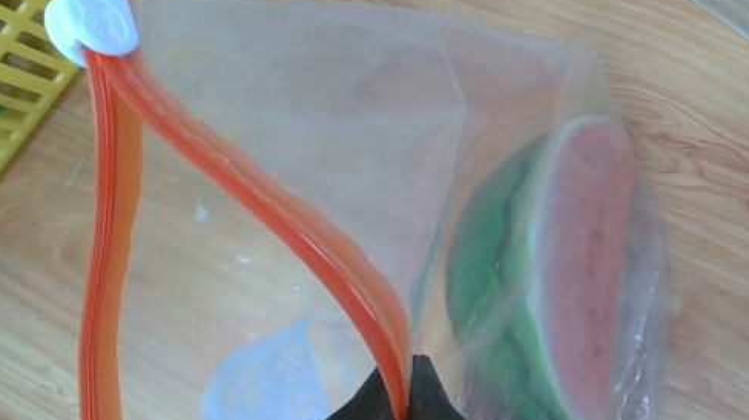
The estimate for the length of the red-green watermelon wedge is 148 mm.
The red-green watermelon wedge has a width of 90 mm.
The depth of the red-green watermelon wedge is 286 mm.
